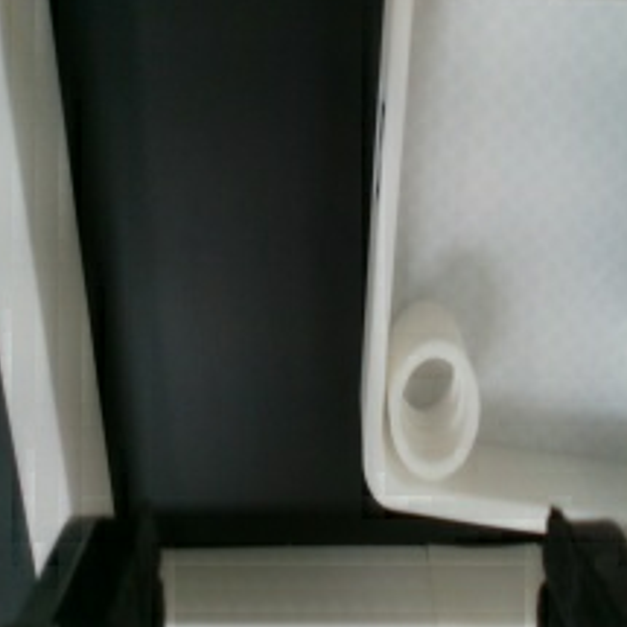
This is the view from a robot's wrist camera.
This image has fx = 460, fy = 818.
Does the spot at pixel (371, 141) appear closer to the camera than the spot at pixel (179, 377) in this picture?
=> Yes
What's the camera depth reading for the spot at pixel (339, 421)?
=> 0.209 m
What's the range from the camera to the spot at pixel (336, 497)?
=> 0.216 m
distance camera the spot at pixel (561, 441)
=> 0.202 m
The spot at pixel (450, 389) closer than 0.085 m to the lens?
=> No
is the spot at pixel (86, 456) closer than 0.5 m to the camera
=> Yes
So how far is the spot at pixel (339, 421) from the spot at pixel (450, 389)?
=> 0.049 m
